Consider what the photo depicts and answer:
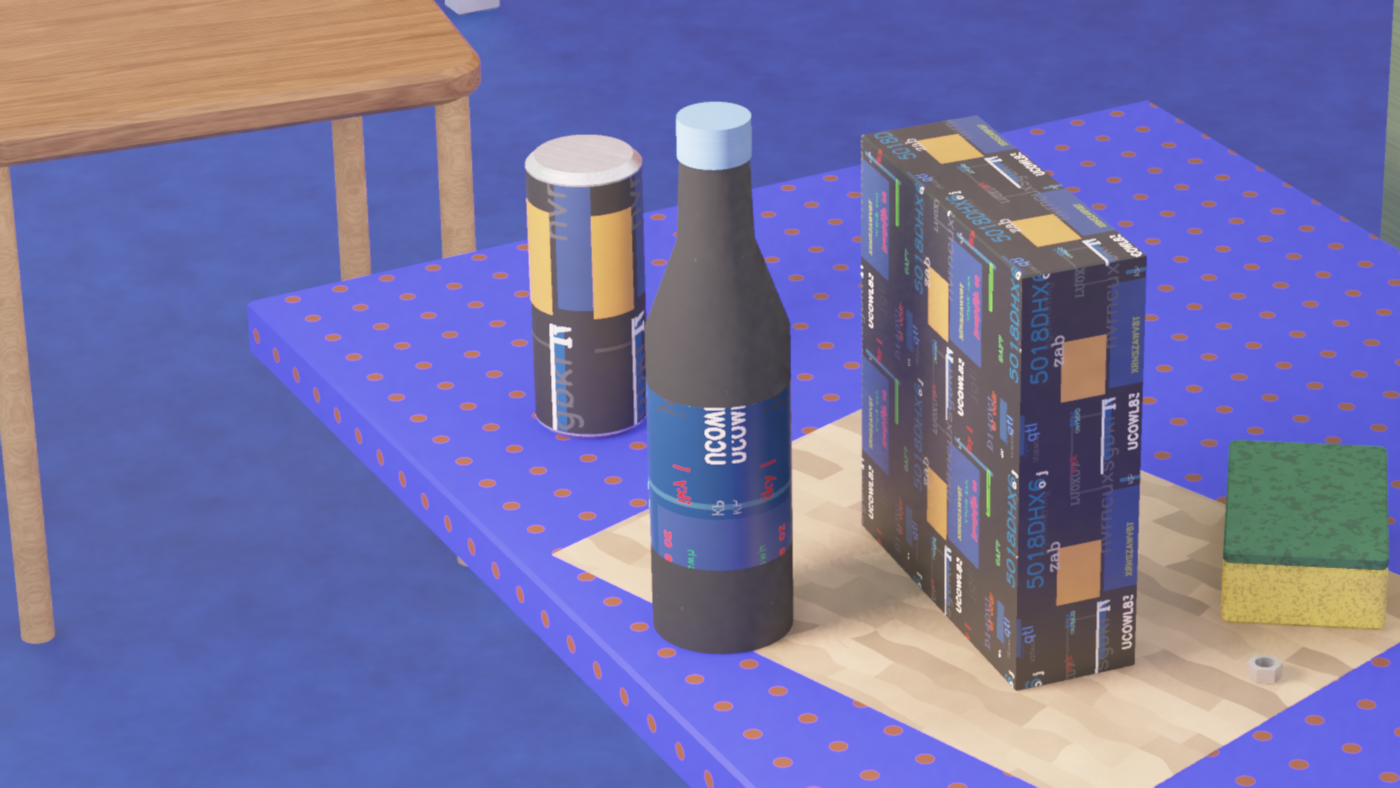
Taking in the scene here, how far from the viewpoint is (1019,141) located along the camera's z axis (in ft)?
7.413

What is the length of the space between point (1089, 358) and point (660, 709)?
23.1cm

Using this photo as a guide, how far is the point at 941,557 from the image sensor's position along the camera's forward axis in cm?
178.2

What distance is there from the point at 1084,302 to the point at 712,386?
0.157m

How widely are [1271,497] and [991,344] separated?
0.185 metres

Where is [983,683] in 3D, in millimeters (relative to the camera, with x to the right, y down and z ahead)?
(117, 119, 1739)

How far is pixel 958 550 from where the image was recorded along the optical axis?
5.784 feet

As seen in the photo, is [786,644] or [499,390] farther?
[499,390]

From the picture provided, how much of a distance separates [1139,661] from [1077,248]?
0.623 feet

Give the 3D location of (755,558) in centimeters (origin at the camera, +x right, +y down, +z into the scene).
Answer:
(2.3, 6.8, 174.8)

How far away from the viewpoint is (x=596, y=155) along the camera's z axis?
75.09 inches

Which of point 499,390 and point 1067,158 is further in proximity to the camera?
point 1067,158

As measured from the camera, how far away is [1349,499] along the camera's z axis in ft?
5.920

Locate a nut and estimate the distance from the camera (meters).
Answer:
(1264, 669), 1.731 meters

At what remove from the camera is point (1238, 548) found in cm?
176.7

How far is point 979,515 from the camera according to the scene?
5.691 ft

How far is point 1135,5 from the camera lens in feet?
15.788

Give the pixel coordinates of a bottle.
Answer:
(719,408)

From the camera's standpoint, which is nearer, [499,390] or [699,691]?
[699,691]
